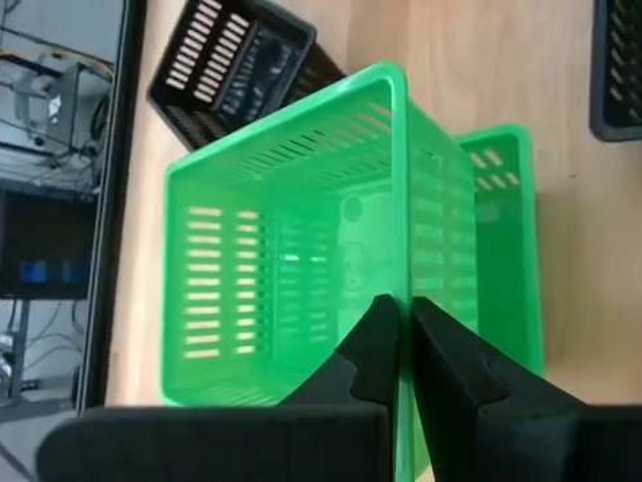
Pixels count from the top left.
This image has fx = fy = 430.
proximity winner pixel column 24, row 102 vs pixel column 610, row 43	pixel column 610, row 43
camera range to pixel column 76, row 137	265.3 centimetres
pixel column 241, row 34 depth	36.7 centimetres
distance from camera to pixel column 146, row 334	43.0 centimetres
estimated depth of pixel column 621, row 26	15.9 centimetres
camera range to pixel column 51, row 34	324.6 centimetres
